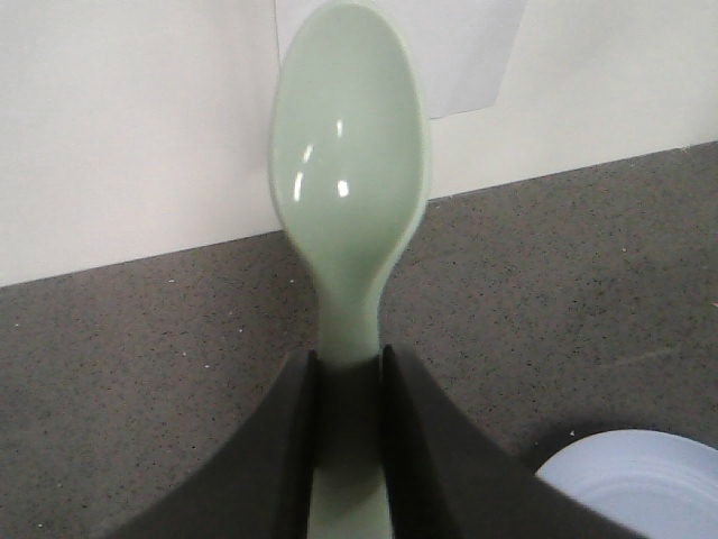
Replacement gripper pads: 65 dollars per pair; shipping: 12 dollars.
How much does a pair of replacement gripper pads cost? A pair of replacement gripper pads costs 65 dollars.
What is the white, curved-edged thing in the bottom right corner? Part of a plate or shallow dish
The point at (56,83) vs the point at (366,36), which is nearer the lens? point at (366,36)
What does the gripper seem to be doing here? It seems to be holding or picking up a pale green utensil above a dark speckled surface.
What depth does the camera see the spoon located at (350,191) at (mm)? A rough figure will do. 107
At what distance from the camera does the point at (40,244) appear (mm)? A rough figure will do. 505
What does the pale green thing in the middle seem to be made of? It looks like smooth, glossy plastic.
